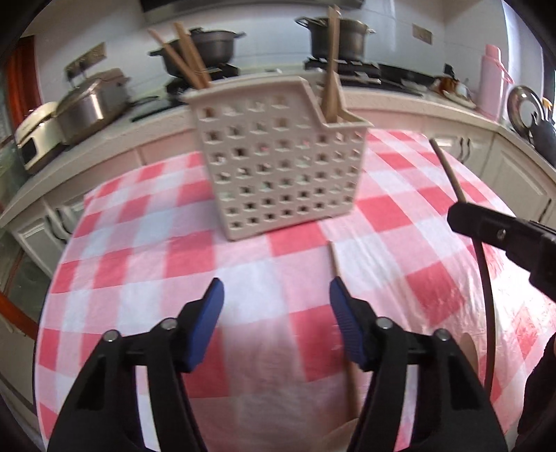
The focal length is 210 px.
Identify whichever of the white perforated utensil basket at pixel <278, 167> and point <424, 345> lies farther from the camera. Don't guess: give n/a if it isn't shown. -> the white perforated utensil basket at pixel <278, 167>
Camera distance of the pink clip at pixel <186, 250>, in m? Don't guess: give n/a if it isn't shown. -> n/a
Please determine how far apart point <335, 359> and point <220, 329> are. Report lengths in m. -> 0.09 metres
Please report the distance between the lens and point <416, 318>. Report lengths in m. -> 0.14 metres
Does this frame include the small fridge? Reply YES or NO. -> NO
